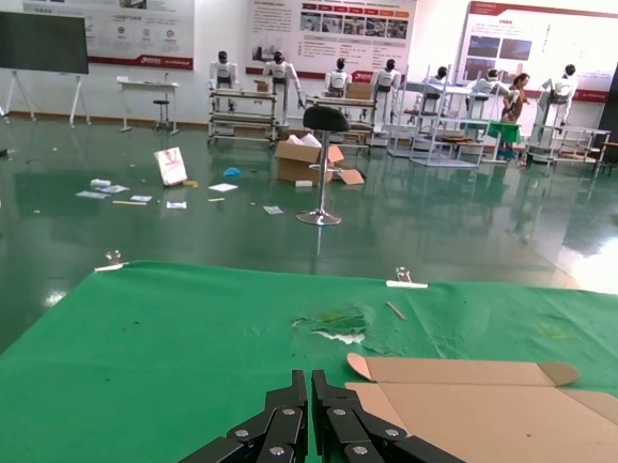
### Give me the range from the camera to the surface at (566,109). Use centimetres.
Around 531.5 cm

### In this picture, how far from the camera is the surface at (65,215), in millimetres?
Around 2692 mm

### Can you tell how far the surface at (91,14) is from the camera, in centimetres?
Around 494.7 cm

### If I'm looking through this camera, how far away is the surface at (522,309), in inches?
Around 30.5 in

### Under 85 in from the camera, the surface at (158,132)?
No

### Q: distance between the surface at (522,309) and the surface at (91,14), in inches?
Around 230.7 in

